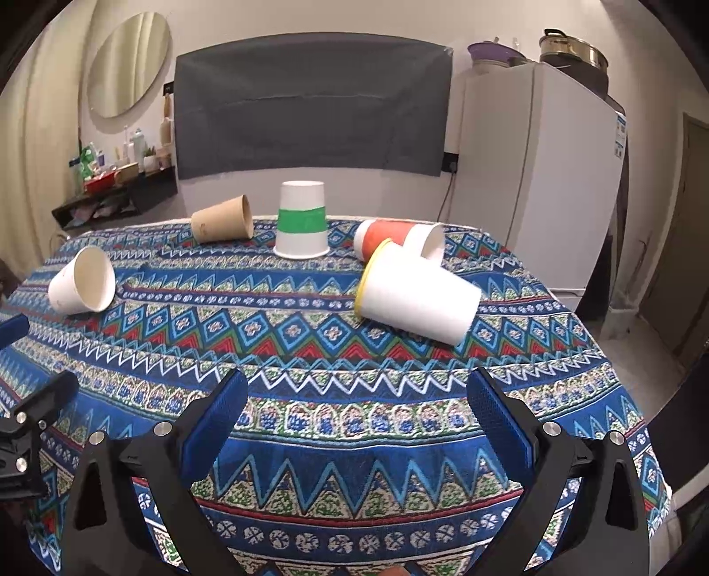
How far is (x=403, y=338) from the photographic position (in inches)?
9.13

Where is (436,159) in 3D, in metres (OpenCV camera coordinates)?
(0.362, -0.581, 1.016)

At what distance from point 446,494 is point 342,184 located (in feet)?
3.659

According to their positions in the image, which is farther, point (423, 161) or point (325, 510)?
point (423, 161)

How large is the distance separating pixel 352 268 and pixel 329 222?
15.1 cm

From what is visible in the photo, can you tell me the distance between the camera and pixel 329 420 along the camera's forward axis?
16.3 centimetres

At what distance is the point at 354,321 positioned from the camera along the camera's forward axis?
247mm

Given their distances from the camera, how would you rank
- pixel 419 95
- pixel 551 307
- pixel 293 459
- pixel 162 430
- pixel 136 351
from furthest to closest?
pixel 419 95
pixel 551 307
pixel 136 351
pixel 293 459
pixel 162 430

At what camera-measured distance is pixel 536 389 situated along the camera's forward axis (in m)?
0.178

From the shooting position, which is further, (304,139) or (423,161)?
(423,161)

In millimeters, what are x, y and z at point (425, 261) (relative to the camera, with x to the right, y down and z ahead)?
(61, -28, 218)

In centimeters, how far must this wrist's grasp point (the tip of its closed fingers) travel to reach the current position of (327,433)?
5.8

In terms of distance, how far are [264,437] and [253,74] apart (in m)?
1.195

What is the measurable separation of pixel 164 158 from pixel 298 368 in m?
1.250

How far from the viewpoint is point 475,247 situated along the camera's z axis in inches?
15.70

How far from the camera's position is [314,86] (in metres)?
0.819

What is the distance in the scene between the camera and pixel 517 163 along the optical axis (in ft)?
2.048

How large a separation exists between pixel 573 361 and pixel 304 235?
33.7cm

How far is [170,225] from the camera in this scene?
448 millimetres

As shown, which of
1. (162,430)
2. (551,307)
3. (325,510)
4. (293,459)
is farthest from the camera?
(551,307)

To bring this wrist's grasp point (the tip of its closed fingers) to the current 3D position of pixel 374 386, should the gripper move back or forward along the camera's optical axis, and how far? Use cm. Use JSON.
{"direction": "forward", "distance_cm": 5.7}

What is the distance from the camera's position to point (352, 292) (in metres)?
0.287

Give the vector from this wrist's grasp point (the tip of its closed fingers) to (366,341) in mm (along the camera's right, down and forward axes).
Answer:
(11, 2, 97)

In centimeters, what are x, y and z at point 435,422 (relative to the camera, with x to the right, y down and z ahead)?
(5.6, 8.6, 16.2)

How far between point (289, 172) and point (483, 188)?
30.10 inches

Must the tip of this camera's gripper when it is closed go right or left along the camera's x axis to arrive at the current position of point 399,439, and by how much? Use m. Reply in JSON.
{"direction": "right", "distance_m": 0.029}
